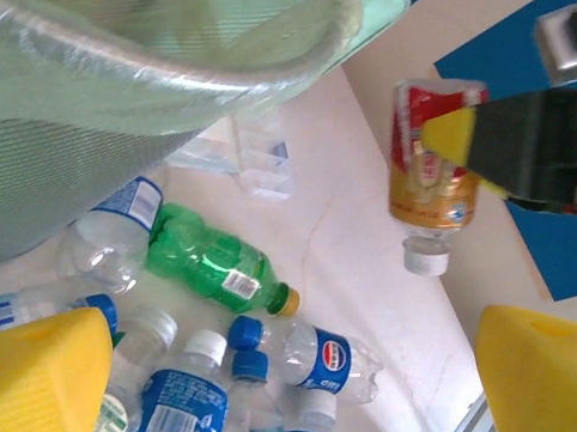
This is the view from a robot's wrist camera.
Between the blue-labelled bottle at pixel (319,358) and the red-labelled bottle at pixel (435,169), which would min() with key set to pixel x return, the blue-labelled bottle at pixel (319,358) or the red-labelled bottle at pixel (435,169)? the blue-labelled bottle
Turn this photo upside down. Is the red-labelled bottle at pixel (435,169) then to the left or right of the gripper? left
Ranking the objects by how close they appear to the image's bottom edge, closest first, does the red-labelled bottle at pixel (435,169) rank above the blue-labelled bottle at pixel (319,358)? no
